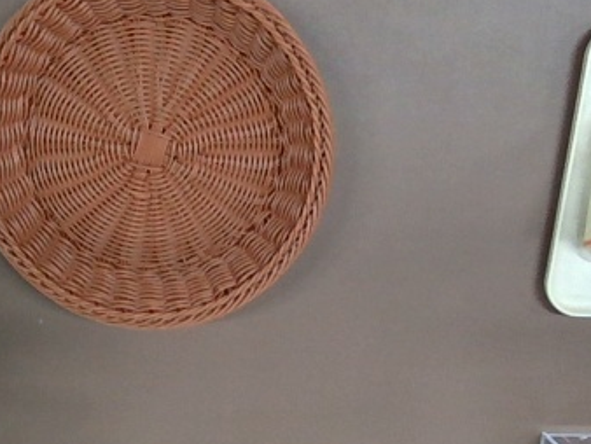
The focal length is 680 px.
What's the depth of the surface at (411, 341) in this frame? Roughly is fine. Answer in a sentence.
Answer:
Looking through the camera, the surface at (411, 341) is about 656 mm away.
Check whether the distance from the camera to the surface at (152, 259) exceeds 1300 mm. Write 1 for yes and 0 for no.
Answer:
0
Now determine: the surface at (58, 207) or the surface at (404, 350), which is farther from the camera? Answer in a sentence.
Answer:
Of the surface at (58, 207) and the surface at (404, 350), the one farther from the camera is the surface at (404, 350).
Estimate the distance between the camera and the surface at (333, 434). Roughly is fine. Answer in a sentence.
Answer:
Measured from the camera, the surface at (333, 434) is 665 mm away.
what's the real distance the surface at (322, 418) to the surface at (333, 434)
Roughly is fine. Answer in a sentence.
Answer:
In the real scene, the surface at (322, 418) and the surface at (333, 434) are separated by 20 mm, point to point.
The surface at (76, 322) is how far from the camera? Roughly is fine. Answer in a sentence.
Answer:
The image puts the surface at (76, 322) at a depth of 607 mm.
Tell me the distance between the surface at (58, 207) and the surface at (411, 341). Roughly is fine. Answer in a sentence.
Answer:
The segment joining the surface at (58, 207) and the surface at (411, 341) has a length of 349 mm.
Between the surface at (76, 322) and the surface at (404, 350), how far is it? Roughly is fine. Answer in a sentence.
Answer:
The distance separating the surface at (404, 350) and the surface at (76, 322) is roughly 311 mm.
